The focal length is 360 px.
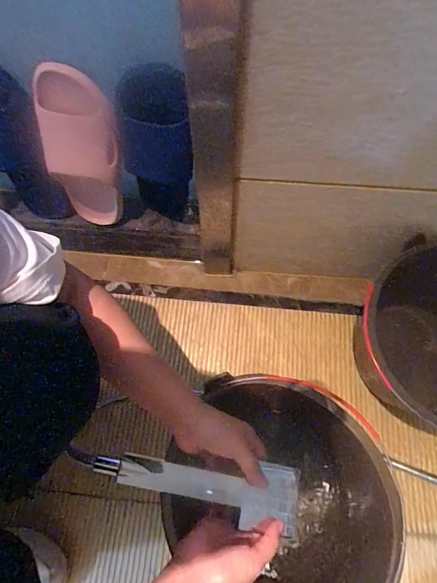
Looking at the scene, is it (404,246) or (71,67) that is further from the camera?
(404,246)

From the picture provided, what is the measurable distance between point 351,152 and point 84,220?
454 millimetres

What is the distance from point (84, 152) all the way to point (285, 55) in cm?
29.6

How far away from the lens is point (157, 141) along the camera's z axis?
487 millimetres

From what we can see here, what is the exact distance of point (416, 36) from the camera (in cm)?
30.6

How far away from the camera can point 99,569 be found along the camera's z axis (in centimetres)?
54.2

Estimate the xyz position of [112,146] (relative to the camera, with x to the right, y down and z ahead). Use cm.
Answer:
(-14.4, -19.7, 49.1)

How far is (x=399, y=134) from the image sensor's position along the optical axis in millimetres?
397

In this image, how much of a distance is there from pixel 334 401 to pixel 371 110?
0.330 m

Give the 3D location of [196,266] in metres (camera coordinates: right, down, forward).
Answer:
(-0.045, -0.051, 0.744)

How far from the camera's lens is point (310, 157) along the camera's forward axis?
17.38 inches

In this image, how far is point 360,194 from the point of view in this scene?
0.497m

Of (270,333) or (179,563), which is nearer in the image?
(179,563)

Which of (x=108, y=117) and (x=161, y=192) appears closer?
(x=108, y=117)

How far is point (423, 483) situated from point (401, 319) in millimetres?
268

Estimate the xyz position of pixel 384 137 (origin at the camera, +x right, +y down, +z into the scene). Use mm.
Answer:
(185, -172, 403)

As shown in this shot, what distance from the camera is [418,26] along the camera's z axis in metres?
0.298

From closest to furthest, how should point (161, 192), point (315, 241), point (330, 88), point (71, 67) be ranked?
1. point (330, 88)
2. point (71, 67)
3. point (161, 192)
4. point (315, 241)

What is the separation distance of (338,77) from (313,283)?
0.437m

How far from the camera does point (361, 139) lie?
0.410 m

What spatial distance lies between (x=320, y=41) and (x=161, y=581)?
1.759 feet

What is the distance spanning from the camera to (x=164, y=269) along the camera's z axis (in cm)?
74.4

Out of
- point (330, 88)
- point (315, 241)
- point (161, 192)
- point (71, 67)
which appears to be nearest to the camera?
point (330, 88)
